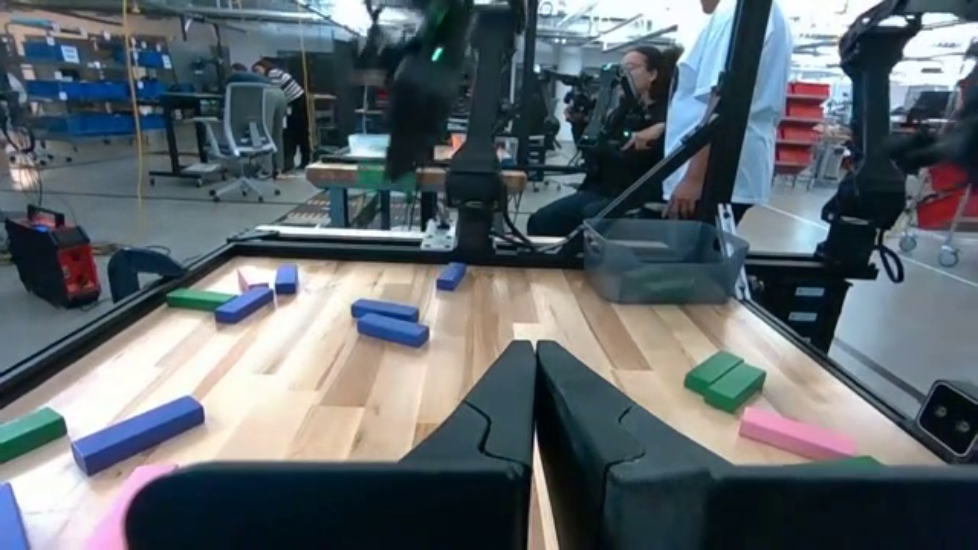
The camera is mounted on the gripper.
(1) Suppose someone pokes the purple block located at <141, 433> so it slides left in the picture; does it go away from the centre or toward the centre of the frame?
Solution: away from the centre
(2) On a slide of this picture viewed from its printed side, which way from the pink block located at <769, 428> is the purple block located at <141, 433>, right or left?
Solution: left
